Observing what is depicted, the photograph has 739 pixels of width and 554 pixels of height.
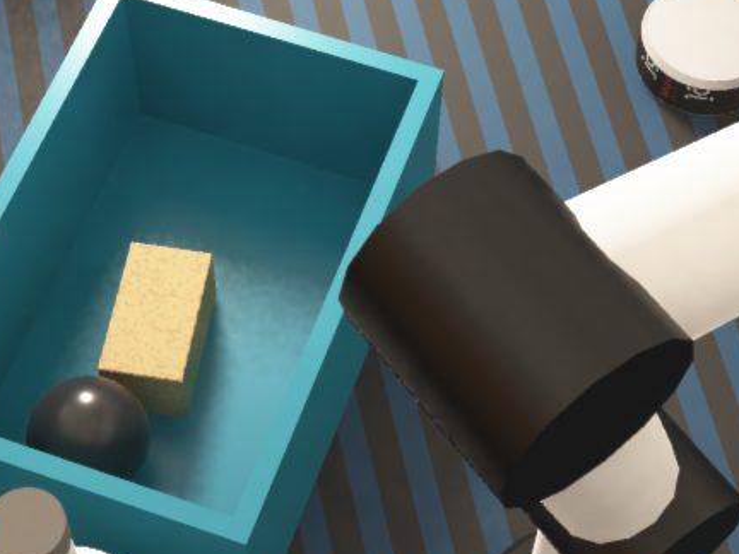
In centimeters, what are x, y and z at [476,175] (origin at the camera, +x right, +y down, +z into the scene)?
(3.3, -3.1, 56.4)

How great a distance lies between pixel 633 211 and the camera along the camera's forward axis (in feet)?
1.909

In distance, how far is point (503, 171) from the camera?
57.0cm

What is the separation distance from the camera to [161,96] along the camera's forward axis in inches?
44.00

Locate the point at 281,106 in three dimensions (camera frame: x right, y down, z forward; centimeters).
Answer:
(-5.2, -10.1, 108.2)

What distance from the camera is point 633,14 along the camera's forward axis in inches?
46.95

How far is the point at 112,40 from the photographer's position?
41.26 inches

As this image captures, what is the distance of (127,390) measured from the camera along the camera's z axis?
0.990 meters

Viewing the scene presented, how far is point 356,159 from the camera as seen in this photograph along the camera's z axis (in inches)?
43.36

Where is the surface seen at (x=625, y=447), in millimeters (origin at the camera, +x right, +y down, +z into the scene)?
(92, 61, 654)

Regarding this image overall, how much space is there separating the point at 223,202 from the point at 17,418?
0.183 meters

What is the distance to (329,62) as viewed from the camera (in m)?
1.028

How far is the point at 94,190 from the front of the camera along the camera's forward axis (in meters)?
1.100

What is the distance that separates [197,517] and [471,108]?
38.1 cm
